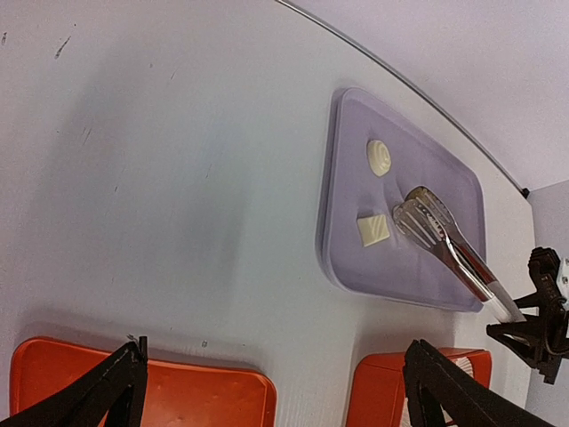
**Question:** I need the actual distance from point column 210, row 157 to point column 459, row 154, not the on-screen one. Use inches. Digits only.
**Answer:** 16.1

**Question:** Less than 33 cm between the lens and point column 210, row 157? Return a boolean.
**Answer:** true

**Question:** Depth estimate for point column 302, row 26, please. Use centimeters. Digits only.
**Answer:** 32.0

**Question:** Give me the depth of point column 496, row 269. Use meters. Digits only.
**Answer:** 0.421

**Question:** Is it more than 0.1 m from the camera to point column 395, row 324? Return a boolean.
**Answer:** true

